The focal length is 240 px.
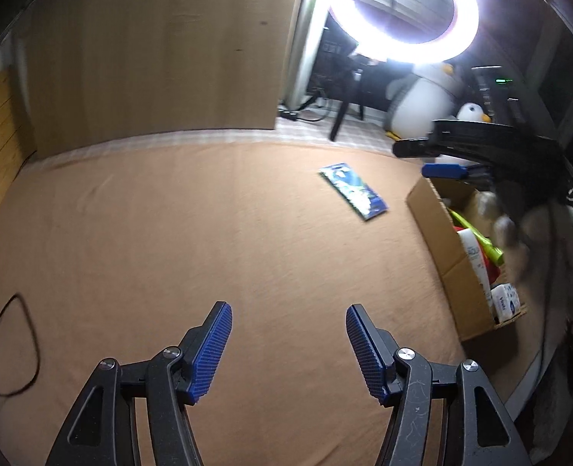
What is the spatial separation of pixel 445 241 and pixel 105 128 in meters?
0.614

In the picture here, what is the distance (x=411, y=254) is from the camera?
30.1 cm

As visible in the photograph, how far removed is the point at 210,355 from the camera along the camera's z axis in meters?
0.080

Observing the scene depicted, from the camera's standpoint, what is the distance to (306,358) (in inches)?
7.82

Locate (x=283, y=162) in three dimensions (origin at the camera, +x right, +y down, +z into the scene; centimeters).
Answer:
(-0.4, -11.1, 36.2)

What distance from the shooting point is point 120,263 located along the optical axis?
21.5 cm

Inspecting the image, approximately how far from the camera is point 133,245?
0.232 meters

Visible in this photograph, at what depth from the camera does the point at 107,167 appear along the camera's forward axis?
29.6cm

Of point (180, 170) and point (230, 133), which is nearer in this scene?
point (180, 170)

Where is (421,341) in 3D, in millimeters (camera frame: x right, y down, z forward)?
(161, 127, 224)

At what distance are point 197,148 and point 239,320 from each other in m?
0.284

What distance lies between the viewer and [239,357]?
18.9 cm

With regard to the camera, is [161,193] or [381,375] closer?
[381,375]

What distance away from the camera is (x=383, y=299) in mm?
250

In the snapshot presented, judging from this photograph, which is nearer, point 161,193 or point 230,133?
point 161,193

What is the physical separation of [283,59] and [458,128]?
0.326 metres

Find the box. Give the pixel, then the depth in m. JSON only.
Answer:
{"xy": [441, 228], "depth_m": 0.285}

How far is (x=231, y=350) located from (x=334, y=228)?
0.193m
